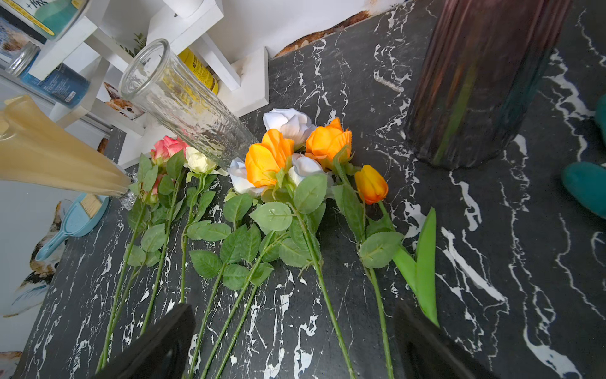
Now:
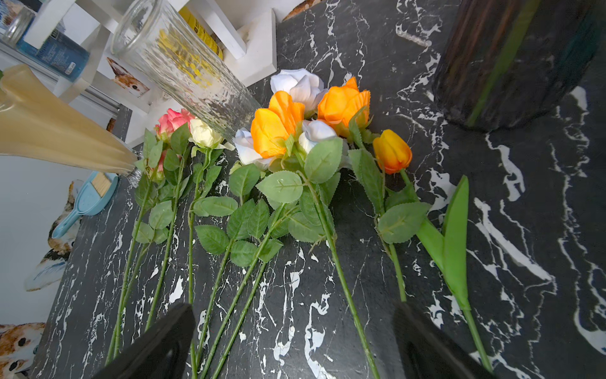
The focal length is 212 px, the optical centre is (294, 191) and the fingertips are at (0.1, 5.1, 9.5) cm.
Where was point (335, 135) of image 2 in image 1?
[320, 169]
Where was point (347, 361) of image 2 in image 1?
out of view
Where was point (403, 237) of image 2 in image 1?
[381, 263]
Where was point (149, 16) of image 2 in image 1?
[157, 67]
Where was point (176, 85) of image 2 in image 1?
[178, 123]
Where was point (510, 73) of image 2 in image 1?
[465, 120]
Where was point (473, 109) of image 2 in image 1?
[437, 150]
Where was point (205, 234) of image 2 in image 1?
[199, 259]
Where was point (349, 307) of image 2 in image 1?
[334, 329]
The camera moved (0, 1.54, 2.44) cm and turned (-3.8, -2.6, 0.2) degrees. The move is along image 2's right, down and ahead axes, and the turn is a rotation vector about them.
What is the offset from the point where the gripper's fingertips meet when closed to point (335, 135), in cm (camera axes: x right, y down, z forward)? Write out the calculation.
Same point in image 1: (320, 169)
Lens distortion: small
With the camera's turn undone = (320, 169) rotated by (3.8, 2.6, -0.2) degrees = (330, 154)
Disparity in y = 154 - 135 = 19 px
Pixels from centre = 154 - 191 = -37 px
Depth = (focal length · move down - pixels from centre · move ahead) / disparity = (212 · 1.54 - (-37) · 2.44) / 19 = (326.48 - (-90.28)) / 19 = 416.76 / 19 = 21.9 cm
Right of the camera ≈ 4.2 cm
Down from the camera ≈ -5.5 cm
From the fingertips = (right, down, depth) - fingertips = (4.2, -5.5, 21.9) - (0.1, 5.1, 9.5) = (4.1, -10.6, 12.4) cm
Between the fingers? no
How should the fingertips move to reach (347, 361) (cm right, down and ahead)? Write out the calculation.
Same point in image 1: out of view, so can't triangulate
Depth by eye ≈ 21.3 cm
Right of the camera ≈ 5.4 cm
Down from the camera ≈ 15.9 cm
From the fingertips = (right, down, depth) - fingertips = (5.4, 15.9, 21.3) - (0.1, 5.1, 9.5) = (5.3, 10.8, 11.8) cm
Between the fingers? no
